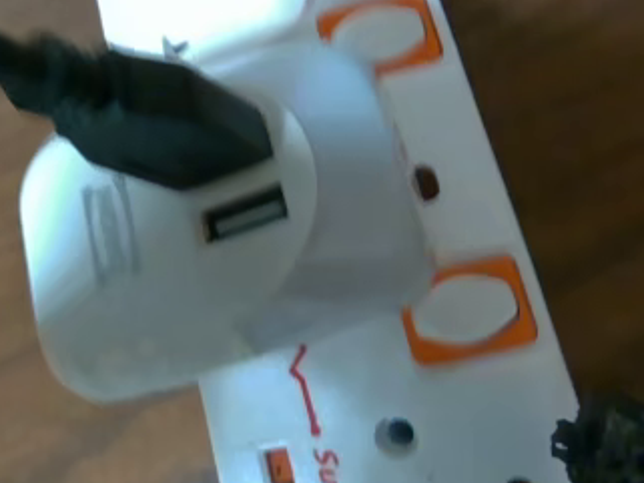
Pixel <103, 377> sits 99 mm from the camera.
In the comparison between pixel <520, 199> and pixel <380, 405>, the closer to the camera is pixel <380, 405>.
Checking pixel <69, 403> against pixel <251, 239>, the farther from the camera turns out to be pixel <69, 403>.
